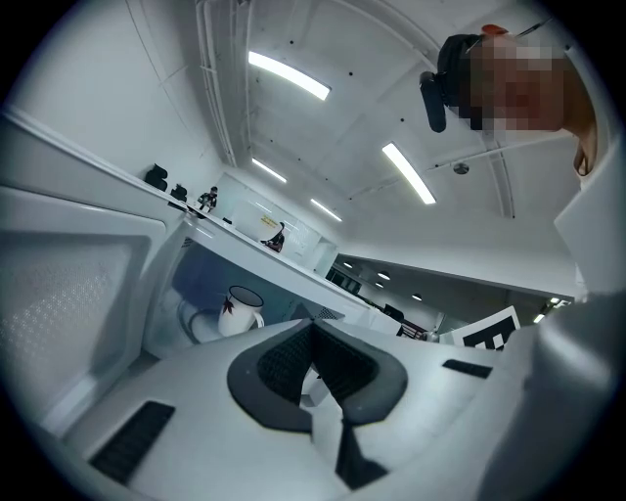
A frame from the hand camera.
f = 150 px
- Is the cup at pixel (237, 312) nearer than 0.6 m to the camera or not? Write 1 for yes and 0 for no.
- 1
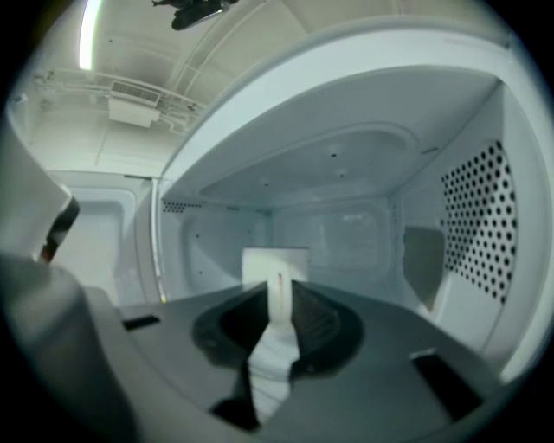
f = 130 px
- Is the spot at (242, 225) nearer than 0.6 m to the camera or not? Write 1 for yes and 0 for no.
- 1
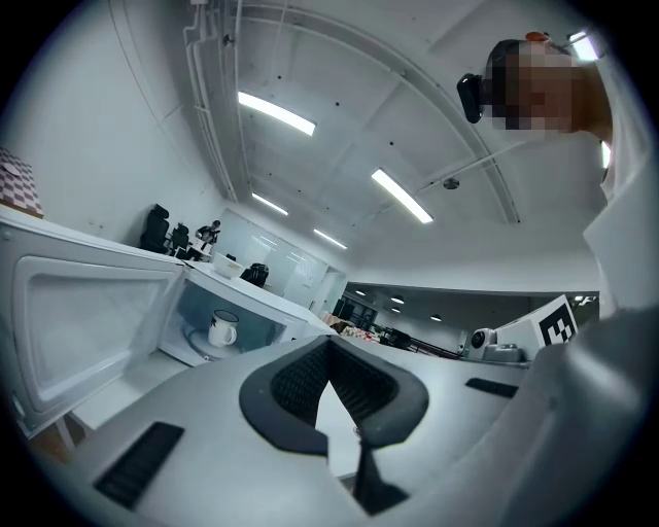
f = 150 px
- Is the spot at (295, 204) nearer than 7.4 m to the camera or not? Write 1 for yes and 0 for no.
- 1
